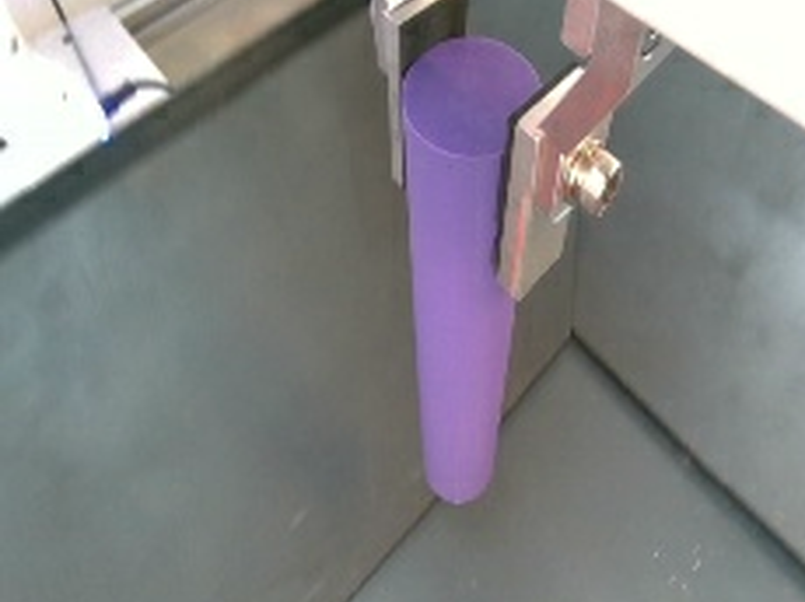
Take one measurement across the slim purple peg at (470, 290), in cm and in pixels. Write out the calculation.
Real size ≈ 15.6 cm
Edge pixels: (470, 40), (470, 498)
Apparent size = 498 − 40 = 458 px
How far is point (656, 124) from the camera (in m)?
0.365
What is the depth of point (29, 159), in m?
0.356
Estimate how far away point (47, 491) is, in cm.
24.2
